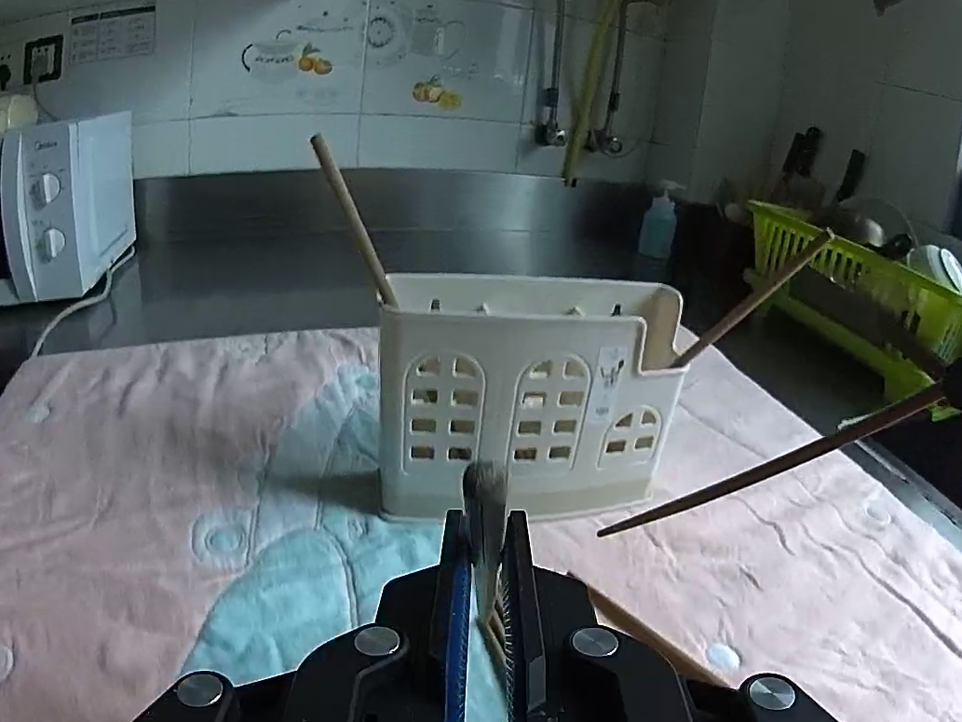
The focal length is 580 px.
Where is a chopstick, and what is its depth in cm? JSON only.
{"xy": [377, 274], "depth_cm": 28.5}
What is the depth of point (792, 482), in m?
0.428
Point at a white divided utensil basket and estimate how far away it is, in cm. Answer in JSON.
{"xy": [542, 374], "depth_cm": 32.2}
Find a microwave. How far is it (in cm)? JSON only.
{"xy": [20, 215], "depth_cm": 53.4}
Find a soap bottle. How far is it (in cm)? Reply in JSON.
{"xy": [657, 236], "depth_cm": 111.4}
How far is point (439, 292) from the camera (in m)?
0.349
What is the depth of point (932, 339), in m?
0.572
